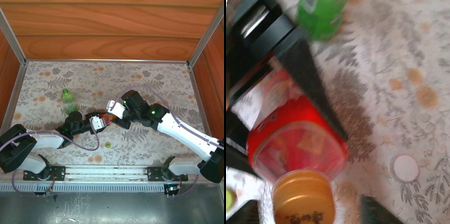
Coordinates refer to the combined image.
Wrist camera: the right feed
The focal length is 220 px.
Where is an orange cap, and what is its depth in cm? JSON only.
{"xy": [304, 204], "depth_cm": 9.5}
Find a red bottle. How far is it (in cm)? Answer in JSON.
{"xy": [294, 138], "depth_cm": 12.4}
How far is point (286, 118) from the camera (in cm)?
13.0
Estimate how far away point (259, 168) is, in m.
0.134
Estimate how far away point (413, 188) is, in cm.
30.9
